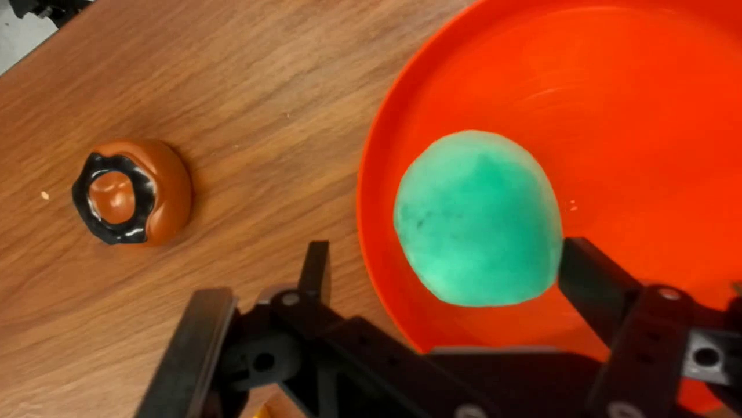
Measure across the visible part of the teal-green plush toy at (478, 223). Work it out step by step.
True size ≈ 6.8 cm
Edge pixels: (447, 136), (507, 305)
Size in pixels = √((507 − 447)² + (305 − 136)²) = 179 px
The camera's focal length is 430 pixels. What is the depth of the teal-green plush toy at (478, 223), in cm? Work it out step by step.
Distance from the camera = focal length × true size ÷ size in pixels = 430 × 6.8 ÷ 179 = 16.3 cm
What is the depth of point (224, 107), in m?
0.229
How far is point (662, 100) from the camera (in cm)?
18.0
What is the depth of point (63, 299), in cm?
27.6
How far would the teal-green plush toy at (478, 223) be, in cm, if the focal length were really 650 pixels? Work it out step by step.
Distance from the camera = focal length × true size ÷ size in pixels = 650 × 6.8 ÷ 179 = 24.7 cm
